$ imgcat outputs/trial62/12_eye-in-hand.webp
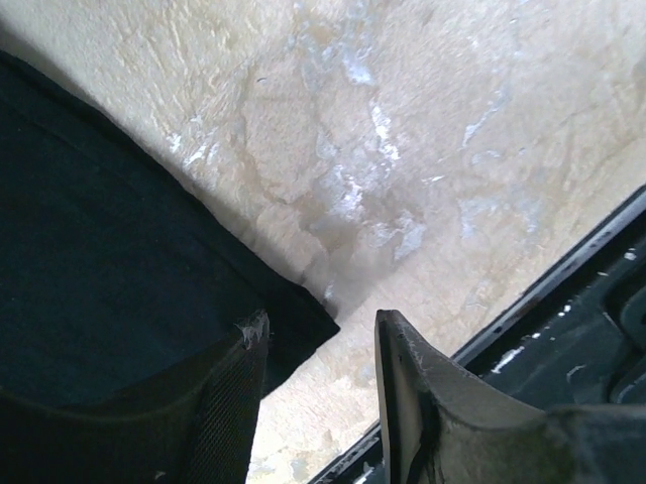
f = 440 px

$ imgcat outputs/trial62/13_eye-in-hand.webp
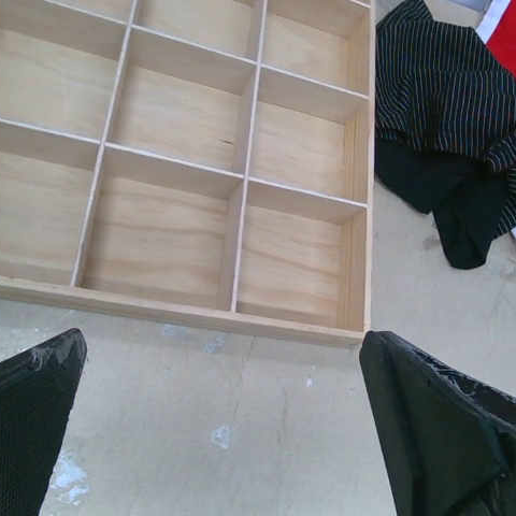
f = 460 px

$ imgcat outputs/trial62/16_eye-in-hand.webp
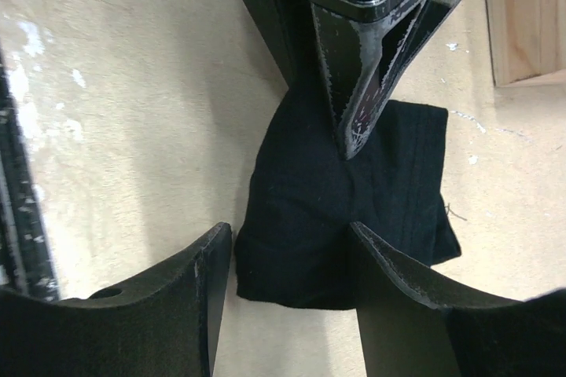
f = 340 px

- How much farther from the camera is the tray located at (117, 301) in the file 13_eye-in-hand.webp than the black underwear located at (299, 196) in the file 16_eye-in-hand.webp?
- 159 mm.
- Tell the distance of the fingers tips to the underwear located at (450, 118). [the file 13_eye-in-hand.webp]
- ~382 mm.
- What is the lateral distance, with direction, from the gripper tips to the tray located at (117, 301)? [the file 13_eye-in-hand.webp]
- Left: 84 mm.
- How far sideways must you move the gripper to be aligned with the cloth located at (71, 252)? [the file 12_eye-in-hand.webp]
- Left: 83 mm.
